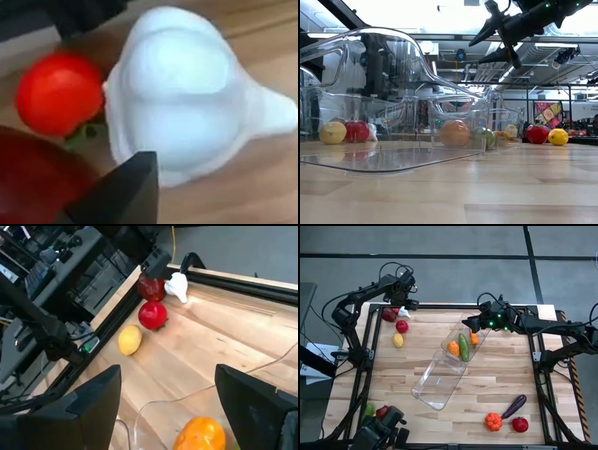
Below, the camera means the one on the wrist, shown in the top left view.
<question>Which is nearer to us in this shot, the small tomato located at (x=61, y=92) or the point at (x=163, y=191)?</question>
<answer>small tomato located at (x=61, y=92)</answer>
<question>Can you tell how far the white garlic located at (x=184, y=92) is from the camera, in mm? A rough figure will do.</question>
<answer>131</answer>
<question>I need the actual distance from the point at (x=257, y=46) to the small tomato located at (x=61, y=92), not the on-screen one. Use mm. A rough figure will do.</question>
<answer>76</answer>
<question>Guess how far the point at (x=216, y=81) is from the lens. Use mm. A rough figure will do.</question>
<answer>132</answer>
<question>What's the camera's distance to the point at (x=257, y=46), in mm? A rough figure will do.</question>
<answer>176</answer>
<question>How far is the white garlic located at (x=184, y=92) away from the point at (x=253, y=93), in mm? A rough figure will do.</question>
<answer>33</answer>
